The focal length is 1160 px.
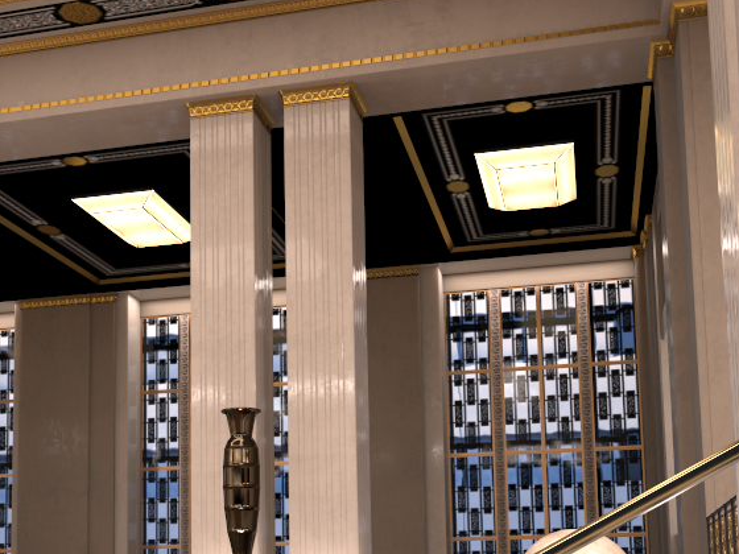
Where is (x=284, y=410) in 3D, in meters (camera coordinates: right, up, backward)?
(-1.41, -2.22, -19.31)

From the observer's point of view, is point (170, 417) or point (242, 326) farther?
point (170, 417)

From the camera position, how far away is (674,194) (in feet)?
37.7

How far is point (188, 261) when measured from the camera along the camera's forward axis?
18727 millimetres

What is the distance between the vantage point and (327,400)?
456 inches

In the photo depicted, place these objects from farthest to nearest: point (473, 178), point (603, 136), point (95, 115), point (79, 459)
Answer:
point (79, 459), point (473, 178), point (603, 136), point (95, 115)

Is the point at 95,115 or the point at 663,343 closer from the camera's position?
the point at 95,115

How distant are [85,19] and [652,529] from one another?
10560 mm

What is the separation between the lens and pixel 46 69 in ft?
42.7

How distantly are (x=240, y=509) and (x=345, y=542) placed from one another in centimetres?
156

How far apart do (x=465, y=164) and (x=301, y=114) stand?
3.32 meters

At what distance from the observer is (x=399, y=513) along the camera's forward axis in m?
17.8

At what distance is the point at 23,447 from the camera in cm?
1932

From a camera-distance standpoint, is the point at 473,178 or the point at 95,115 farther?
the point at 473,178

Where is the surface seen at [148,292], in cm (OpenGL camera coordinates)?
(-376, -24, -1979)

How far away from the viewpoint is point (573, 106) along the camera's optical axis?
44.7 ft

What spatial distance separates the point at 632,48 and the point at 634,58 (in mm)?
233

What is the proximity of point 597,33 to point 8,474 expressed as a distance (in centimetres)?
1306

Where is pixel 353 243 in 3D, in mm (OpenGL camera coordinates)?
(-173, 331, -12017)

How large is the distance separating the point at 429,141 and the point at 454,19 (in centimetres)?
241

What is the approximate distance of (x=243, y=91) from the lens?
12.5 metres

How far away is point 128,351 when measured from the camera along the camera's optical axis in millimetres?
19525

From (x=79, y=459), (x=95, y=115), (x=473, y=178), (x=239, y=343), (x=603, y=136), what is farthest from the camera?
(x=79, y=459)
